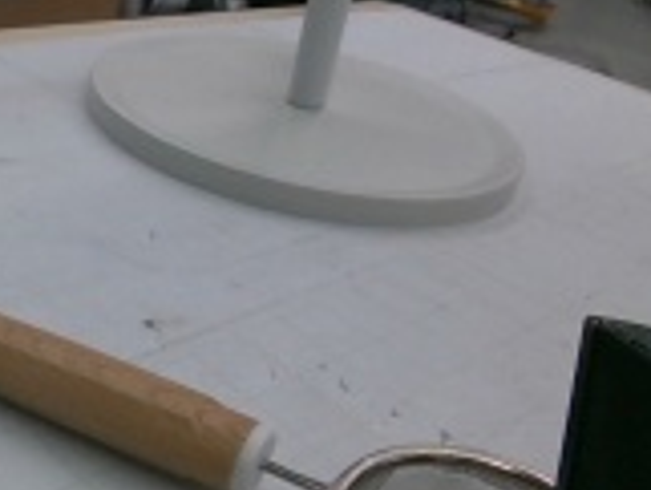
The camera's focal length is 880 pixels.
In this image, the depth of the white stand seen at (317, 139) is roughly 40.1 centimeters.
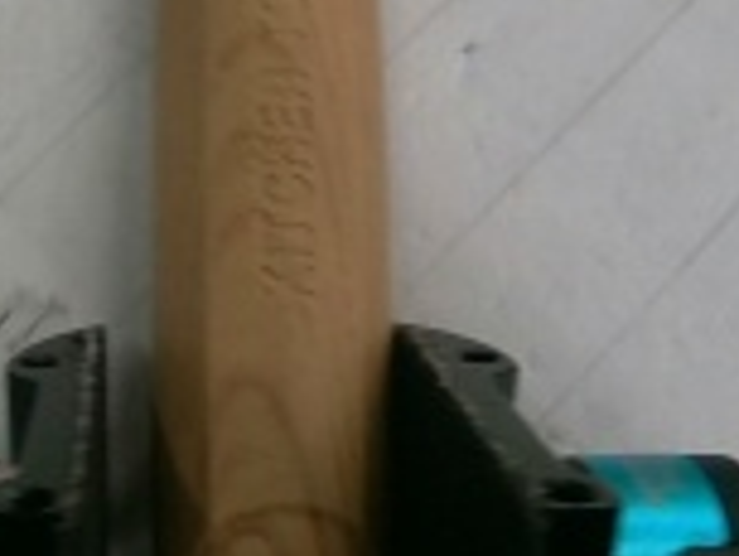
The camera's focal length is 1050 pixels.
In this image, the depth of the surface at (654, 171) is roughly 12.4 centimeters.
